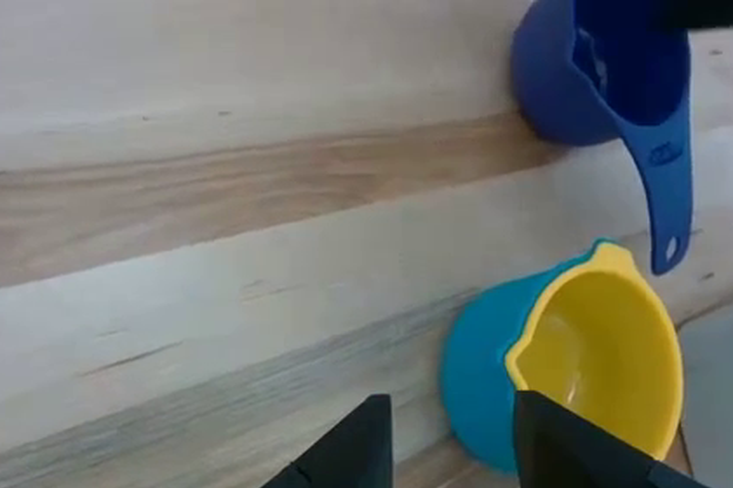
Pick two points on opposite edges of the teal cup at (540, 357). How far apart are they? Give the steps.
True span ≈ 9.2 cm
Edges: (439, 367), (678, 345)
Span in the image = √((678 − 439)² + (367 − 345)²) = 240 px
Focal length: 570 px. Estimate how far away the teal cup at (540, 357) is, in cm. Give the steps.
Depth = focal length × true span / span in the image = 570 × 9.2 / 240 = 21.9 cm
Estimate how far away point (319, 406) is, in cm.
20.1
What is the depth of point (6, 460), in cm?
15.5
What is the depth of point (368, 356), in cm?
21.2
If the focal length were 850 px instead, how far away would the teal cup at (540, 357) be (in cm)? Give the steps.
Depth = focal length × true span / span in the image = 850 × 9.2 / 240 = 32.6 cm
